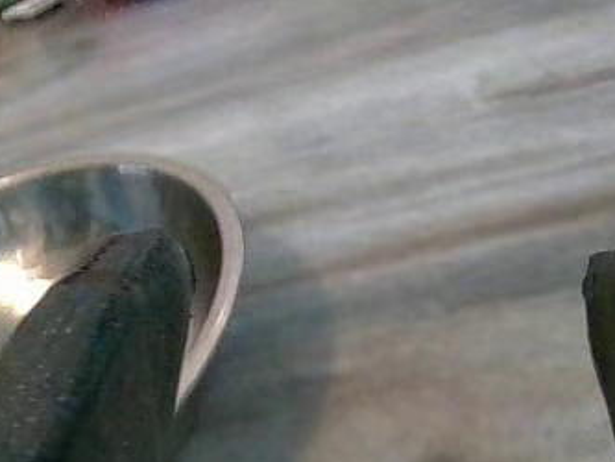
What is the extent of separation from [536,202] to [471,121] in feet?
0.171

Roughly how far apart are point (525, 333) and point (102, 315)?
0.101 m

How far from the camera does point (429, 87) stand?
0.849 feet

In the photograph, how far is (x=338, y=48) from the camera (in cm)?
31.8

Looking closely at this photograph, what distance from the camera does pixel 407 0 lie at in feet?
1.123

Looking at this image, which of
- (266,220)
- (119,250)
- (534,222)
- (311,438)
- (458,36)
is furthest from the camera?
(458,36)

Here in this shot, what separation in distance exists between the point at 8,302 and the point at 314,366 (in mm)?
88

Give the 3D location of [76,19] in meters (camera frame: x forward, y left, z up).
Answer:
(0.514, 0.156, 0.143)

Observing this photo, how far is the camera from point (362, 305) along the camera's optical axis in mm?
174

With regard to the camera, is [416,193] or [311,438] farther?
[416,193]

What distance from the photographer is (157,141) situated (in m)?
0.295

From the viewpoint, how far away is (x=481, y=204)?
0.192 metres

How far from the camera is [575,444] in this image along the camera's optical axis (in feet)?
0.410

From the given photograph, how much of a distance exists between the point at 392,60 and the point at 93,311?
0.234 metres

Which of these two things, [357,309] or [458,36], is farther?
[458,36]

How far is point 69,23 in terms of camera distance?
0.510 meters

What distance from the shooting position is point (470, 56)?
269 mm

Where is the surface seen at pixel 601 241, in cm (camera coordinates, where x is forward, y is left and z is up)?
(16.5, -6.6, -0.2)

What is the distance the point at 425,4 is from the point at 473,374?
0.226m

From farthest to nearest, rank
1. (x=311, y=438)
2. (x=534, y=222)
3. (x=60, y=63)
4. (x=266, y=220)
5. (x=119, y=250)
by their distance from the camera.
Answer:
1. (x=60, y=63)
2. (x=266, y=220)
3. (x=534, y=222)
4. (x=311, y=438)
5. (x=119, y=250)

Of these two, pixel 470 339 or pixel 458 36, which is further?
pixel 458 36

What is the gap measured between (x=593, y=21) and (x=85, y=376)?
0.802ft

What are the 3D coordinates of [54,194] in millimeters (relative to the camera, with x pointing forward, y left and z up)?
(204, 68, 10)
